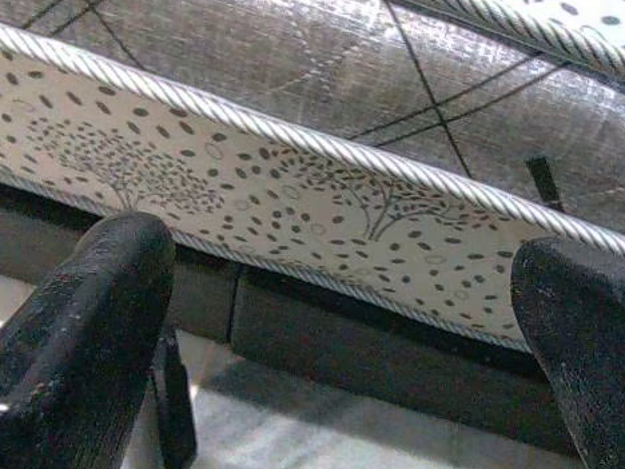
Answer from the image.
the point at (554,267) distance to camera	8.6 centimetres
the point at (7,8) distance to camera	21.2 centimetres
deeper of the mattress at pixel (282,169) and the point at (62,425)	The mattress at pixel (282,169)
